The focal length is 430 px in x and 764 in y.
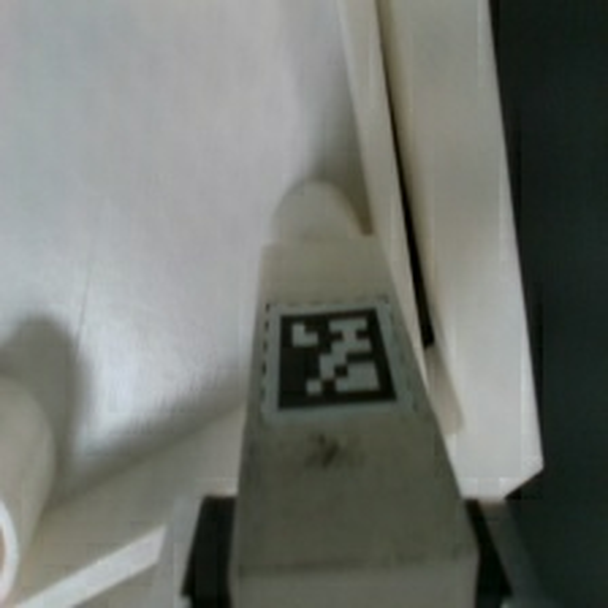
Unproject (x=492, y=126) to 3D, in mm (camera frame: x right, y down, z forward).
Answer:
(44, -23, 103)

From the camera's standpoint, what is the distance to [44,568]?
14.0cm

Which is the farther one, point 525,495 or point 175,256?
point 525,495

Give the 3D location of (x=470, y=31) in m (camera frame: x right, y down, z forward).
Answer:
(0.037, -0.034, 0.098)

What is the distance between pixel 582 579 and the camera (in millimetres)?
176

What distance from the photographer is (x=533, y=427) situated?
0.125 meters

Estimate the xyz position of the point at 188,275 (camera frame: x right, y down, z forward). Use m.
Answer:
(-0.039, -0.004, 0.138)

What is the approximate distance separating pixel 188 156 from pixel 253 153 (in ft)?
0.064

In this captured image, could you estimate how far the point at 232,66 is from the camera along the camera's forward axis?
0.123 meters

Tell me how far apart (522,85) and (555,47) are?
0.011m

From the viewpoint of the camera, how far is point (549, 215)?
139 mm

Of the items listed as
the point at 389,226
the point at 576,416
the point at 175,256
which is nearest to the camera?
the point at 389,226

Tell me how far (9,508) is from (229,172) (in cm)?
8.6

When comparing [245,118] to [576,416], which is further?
[576,416]

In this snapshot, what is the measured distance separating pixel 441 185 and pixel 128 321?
0.329 ft

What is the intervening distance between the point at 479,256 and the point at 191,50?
0.085 m

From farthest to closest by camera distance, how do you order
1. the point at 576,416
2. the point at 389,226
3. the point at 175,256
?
the point at 576,416
the point at 175,256
the point at 389,226

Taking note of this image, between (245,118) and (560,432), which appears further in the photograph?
(560,432)

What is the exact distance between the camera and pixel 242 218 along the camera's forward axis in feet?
0.440

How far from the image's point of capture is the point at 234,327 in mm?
143

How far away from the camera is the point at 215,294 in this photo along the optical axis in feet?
0.459

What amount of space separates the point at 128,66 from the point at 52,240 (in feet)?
0.134

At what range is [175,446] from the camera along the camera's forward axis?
0.151 metres
